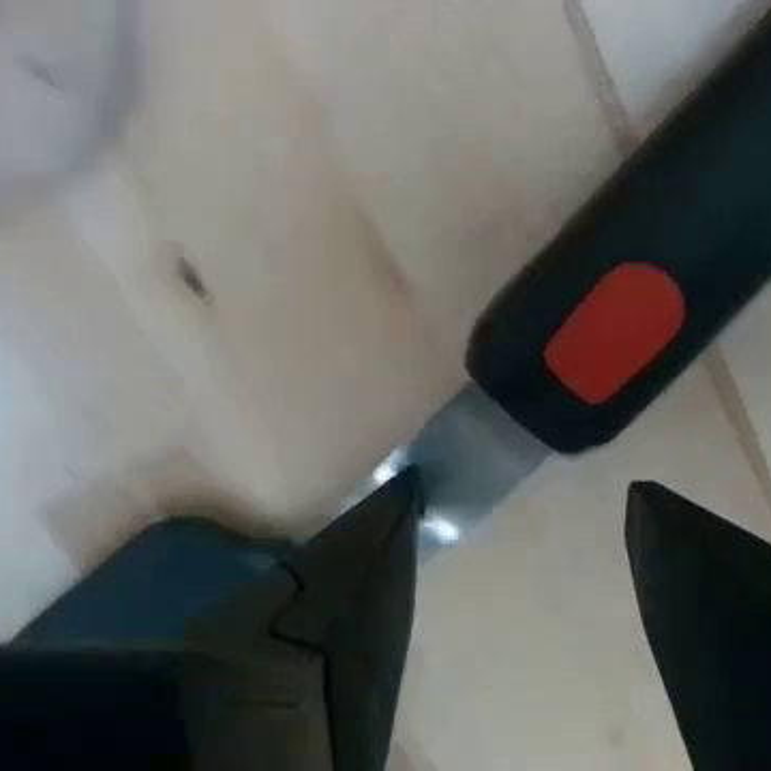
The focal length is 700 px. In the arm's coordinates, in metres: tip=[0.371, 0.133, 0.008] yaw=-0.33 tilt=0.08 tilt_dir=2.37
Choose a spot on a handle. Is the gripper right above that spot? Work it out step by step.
Handle: at (675, 245)
Going straight down, the gripper lands at: (525, 470)
Offset right in the image ~ 0.017 m
Offset up in the image ~ 0.042 m
Image right, in the arm's axes = (cos(yaw), sin(yaw)) = (cos(-0.33), sin(-0.33)) = (0.946, -0.324)
Image up, in the arm's axes = (-sin(yaw), cos(yaw)) = (0.324, 0.946)
Move = offset right * image right + offset up * image up = 0.017 * (0.946, -0.324) + 0.042 * (0.324, 0.946) = (0.030, 0.034) m
New position = tip + move = (0.371, 0.133) + (0.030, 0.034) = (0.401, 0.167) m
Length of the move = sqrt(0.030**2 + 0.034**2) = 0.045 m
Lined up (within 0.02 m)? 0.045 >= 0.02, so no
